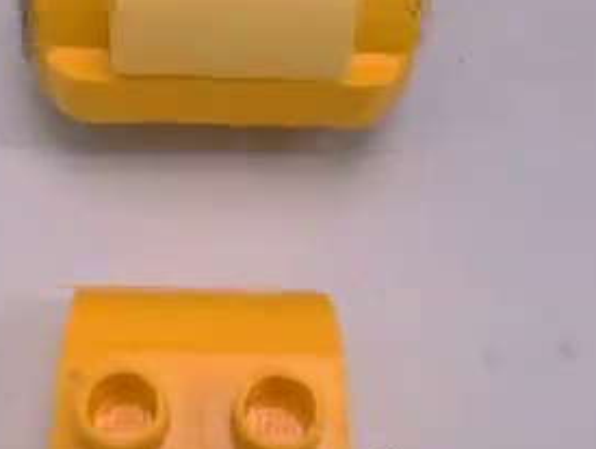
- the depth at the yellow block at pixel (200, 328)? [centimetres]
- about 9.8 centimetres
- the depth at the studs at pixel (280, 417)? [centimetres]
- about 9.4 centimetres
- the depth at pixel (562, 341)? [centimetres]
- about 12.6 centimetres
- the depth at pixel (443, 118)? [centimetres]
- about 14.6 centimetres
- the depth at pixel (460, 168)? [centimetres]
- about 14.1 centimetres
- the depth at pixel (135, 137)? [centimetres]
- about 13.4 centimetres
